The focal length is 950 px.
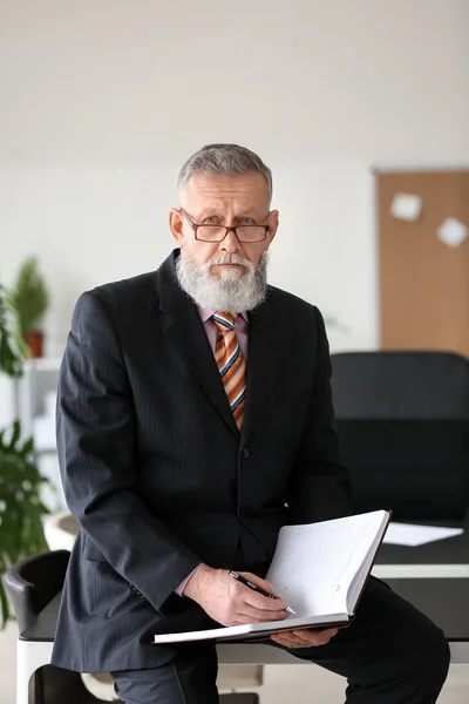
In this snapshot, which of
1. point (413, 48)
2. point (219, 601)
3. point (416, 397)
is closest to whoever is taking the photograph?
point (219, 601)

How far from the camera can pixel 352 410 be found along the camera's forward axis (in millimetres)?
3916

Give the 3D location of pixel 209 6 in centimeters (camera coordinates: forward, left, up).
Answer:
(518, 14, 188)

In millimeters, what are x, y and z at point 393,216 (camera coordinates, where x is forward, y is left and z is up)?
(5113, -856, 730)

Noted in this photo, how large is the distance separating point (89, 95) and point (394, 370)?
94.4 inches

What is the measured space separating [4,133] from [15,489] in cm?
253

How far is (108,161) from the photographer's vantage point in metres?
5.19

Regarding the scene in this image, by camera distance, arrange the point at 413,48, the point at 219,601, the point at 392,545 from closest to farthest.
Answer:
the point at 219,601
the point at 392,545
the point at 413,48

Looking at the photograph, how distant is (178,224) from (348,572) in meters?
0.72

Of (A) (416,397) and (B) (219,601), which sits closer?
(B) (219,601)

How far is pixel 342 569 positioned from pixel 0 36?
449 centimetres

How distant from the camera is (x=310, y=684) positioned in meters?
3.20

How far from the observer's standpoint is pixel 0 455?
348 centimetres

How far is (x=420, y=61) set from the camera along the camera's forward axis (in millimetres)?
5148

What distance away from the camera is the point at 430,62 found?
5.15 metres

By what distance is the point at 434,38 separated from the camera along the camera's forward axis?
5.14 m

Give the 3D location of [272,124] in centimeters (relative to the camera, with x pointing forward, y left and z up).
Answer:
(518, -21, 124)

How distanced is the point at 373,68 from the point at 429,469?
3361 mm

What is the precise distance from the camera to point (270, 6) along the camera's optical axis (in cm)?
518

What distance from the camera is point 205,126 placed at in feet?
17.1

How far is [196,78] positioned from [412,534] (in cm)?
356

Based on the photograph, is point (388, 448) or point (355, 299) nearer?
point (388, 448)
